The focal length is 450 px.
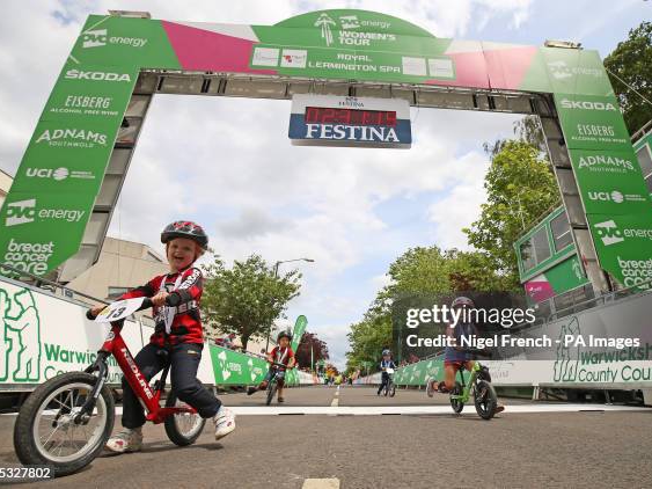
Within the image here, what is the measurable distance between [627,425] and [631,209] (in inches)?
322

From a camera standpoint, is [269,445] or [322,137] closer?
[269,445]

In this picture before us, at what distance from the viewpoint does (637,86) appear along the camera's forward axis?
2259 centimetres

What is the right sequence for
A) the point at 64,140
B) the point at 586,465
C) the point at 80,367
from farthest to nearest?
the point at 64,140, the point at 80,367, the point at 586,465

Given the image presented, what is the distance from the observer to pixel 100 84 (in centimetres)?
1201

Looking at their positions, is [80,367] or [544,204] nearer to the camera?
[80,367]

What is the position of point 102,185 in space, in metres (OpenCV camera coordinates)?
(-5.92, -1.55, 11.96)

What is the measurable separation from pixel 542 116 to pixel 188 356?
517 inches

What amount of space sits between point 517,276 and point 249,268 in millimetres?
18337

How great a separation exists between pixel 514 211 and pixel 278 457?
2323cm

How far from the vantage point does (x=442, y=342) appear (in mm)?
38122

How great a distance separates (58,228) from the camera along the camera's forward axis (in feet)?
34.4

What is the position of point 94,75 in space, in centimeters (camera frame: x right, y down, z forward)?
(-621, -452, 1211)

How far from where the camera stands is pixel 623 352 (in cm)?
850

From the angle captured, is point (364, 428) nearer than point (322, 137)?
Yes

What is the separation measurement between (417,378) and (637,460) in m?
25.3

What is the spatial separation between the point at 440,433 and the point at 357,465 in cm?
210

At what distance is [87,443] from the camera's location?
2973 mm

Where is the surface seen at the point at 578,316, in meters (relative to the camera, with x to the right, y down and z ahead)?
(5.80, 1.66, 10.29)

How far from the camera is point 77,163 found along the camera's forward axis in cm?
1108

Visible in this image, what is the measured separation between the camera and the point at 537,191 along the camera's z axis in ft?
76.6

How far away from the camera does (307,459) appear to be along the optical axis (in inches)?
124

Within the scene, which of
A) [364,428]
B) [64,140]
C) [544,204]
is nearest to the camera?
[364,428]
